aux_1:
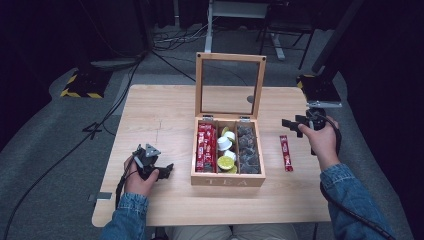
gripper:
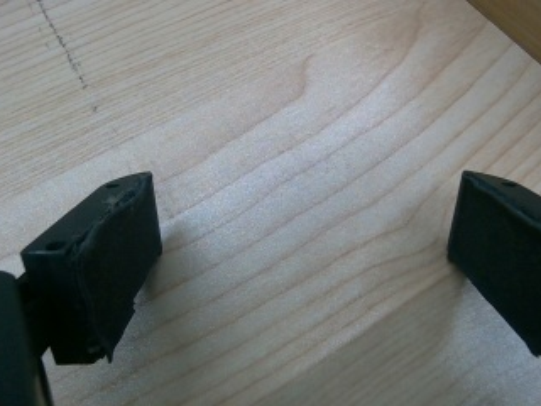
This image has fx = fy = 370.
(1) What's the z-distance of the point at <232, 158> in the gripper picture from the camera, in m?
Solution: Around 0.112 meters
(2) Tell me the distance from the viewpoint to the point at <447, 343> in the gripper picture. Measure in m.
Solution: Around 0.089 meters
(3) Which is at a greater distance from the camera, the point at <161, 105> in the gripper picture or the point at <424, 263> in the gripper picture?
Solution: The point at <161, 105> in the gripper picture
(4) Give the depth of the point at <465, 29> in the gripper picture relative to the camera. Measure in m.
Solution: Around 0.134 meters
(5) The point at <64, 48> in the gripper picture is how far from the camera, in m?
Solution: Around 0.132 meters
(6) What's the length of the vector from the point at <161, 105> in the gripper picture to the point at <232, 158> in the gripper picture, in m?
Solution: Around 0.031 meters
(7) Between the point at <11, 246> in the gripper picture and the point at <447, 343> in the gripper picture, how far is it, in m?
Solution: Around 0.118 meters
